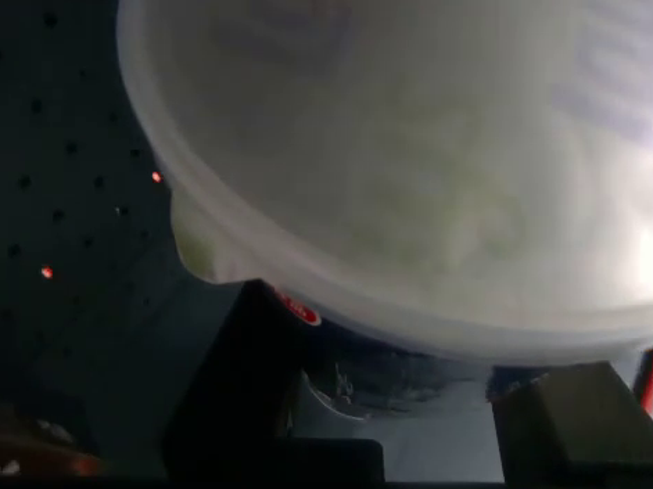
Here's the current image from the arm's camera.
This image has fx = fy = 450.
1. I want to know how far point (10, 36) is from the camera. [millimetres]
179 millimeters.
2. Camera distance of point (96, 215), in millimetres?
243 millimeters.
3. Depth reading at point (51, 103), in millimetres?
202 millimeters.
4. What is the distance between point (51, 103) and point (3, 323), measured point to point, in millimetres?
109 millimeters.
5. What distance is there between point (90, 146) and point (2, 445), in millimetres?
139 millimeters.
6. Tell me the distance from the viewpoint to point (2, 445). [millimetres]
202 millimeters.
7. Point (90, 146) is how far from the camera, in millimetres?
224 millimeters.
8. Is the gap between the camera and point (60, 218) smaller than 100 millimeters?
No.
